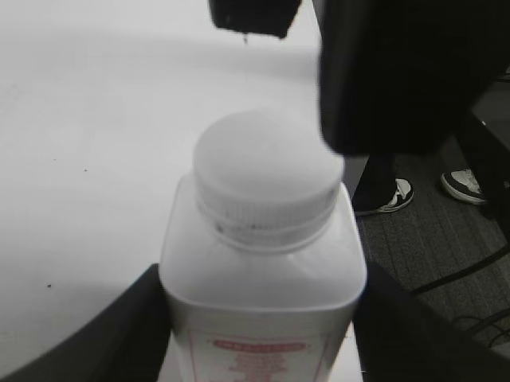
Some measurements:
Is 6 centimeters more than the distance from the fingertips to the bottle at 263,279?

Yes

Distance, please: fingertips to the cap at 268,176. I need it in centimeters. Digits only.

4.5

